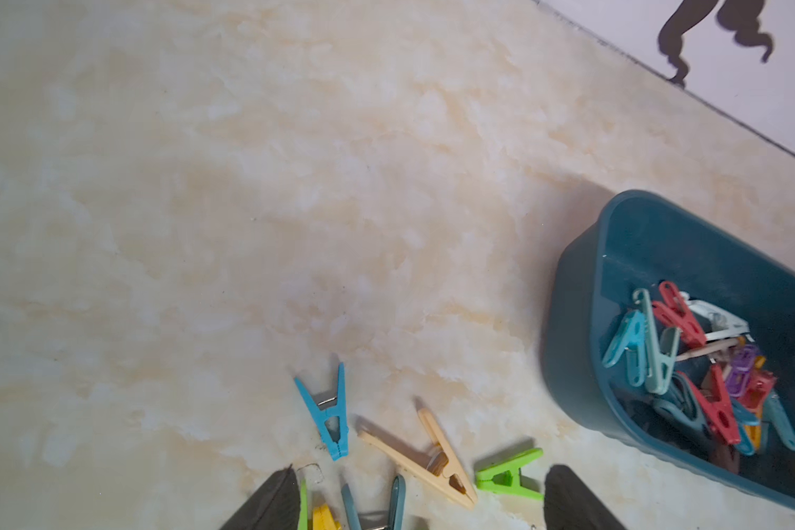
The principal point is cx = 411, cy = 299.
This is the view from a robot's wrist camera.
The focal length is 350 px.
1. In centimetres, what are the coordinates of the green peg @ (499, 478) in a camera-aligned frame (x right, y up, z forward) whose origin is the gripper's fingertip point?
(5.3, -5.8, 12.6)
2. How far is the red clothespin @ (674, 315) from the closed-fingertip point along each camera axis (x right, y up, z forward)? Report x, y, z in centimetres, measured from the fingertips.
(21.3, 3.3, 19.4)
